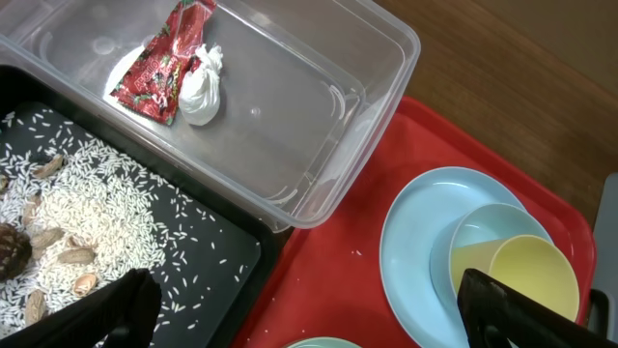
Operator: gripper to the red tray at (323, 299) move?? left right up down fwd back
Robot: 1.2 cm to the right; 15.3 cm down; 13.3 cm forward
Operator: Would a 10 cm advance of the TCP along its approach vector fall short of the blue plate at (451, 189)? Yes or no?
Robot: yes
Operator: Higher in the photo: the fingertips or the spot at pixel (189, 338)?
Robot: the fingertips
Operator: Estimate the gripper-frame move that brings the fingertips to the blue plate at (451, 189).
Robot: 15.1 cm to the right; 8.9 cm down; 22.2 cm forward
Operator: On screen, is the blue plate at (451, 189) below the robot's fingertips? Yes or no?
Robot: no
